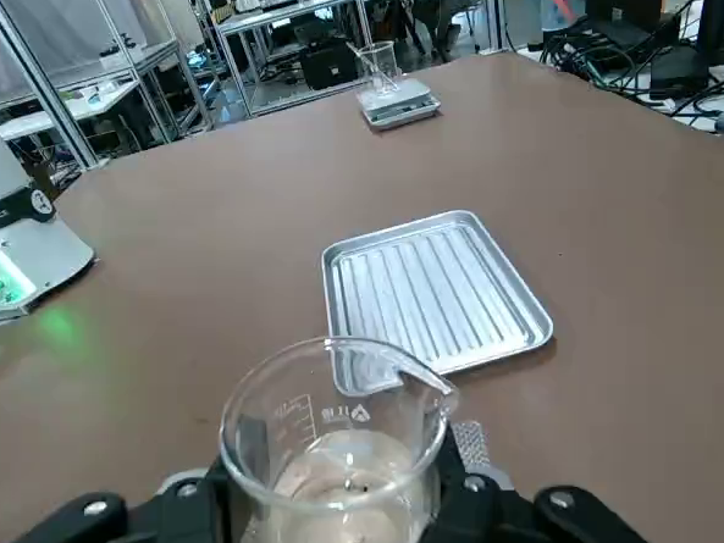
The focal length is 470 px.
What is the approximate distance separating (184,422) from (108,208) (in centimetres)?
70.0

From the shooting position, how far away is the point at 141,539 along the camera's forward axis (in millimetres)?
95

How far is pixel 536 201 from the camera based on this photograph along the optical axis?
0.599 meters

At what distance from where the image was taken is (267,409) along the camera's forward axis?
5.92 inches

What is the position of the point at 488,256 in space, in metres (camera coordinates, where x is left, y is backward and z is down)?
(-0.139, -0.515, -0.016)

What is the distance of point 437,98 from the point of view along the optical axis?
1050 mm

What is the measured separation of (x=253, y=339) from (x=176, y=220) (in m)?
0.422

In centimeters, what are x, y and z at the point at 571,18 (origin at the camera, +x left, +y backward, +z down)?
(-51.9, -114.3, -62.5)

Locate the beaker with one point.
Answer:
(335,443)

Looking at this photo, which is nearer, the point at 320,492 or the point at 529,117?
the point at 320,492

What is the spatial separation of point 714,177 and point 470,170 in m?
0.310

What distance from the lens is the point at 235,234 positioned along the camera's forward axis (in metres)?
0.733

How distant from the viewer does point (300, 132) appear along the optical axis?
108.8cm

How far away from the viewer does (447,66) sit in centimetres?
126.1

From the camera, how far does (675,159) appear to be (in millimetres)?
603

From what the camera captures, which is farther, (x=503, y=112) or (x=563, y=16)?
(x=563, y=16)

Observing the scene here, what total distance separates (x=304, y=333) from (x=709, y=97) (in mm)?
739

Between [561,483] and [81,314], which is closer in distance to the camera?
[561,483]
